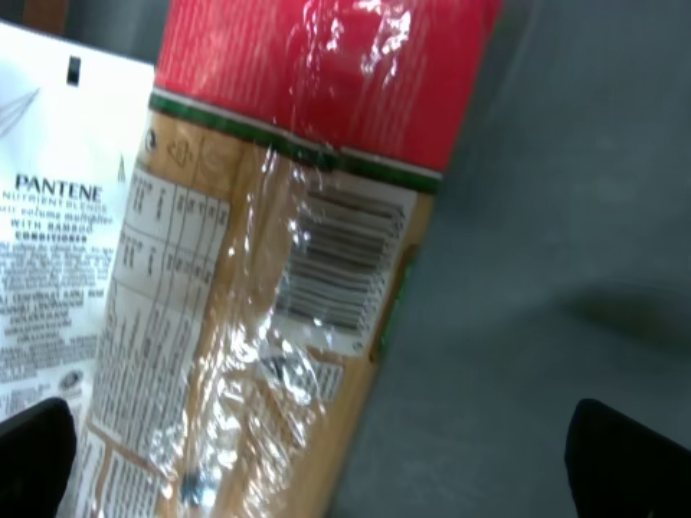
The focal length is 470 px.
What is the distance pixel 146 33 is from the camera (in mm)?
153

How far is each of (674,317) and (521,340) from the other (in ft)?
0.118

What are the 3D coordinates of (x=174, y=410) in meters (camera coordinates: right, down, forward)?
(-0.047, 0.042, 0.125)

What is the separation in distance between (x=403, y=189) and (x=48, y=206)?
0.099 metres

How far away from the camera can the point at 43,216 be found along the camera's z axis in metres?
0.126

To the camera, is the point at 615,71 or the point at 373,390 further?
the point at 373,390

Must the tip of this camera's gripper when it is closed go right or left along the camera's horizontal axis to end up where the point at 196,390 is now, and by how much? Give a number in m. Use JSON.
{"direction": "left", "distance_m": 0.032}

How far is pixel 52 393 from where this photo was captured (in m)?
0.141

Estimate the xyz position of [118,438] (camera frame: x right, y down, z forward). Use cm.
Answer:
(-6.7, 5.3, 13.3)

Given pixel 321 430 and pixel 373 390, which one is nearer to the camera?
pixel 321 430

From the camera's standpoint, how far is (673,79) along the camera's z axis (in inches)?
4.59

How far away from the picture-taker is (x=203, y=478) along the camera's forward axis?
127mm

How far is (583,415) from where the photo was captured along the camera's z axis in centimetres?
8.8

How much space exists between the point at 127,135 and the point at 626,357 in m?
0.152

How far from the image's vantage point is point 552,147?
126 mm

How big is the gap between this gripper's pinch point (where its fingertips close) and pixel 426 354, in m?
0.057

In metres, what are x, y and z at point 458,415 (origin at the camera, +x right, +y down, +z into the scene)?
(0.033, 0.046, 0.141)

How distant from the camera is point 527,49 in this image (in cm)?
12.5

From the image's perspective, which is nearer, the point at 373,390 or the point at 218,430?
the point at 218,430

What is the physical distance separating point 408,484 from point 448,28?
0.129m

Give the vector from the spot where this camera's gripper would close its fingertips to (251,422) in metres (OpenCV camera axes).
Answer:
(-0.018, 0.010, 0.029)

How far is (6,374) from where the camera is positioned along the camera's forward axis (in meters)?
0.130

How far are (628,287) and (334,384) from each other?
79 mm

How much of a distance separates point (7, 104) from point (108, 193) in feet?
0.113

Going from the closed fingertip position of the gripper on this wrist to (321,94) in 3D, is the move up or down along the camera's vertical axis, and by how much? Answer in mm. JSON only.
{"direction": "up", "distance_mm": 71}
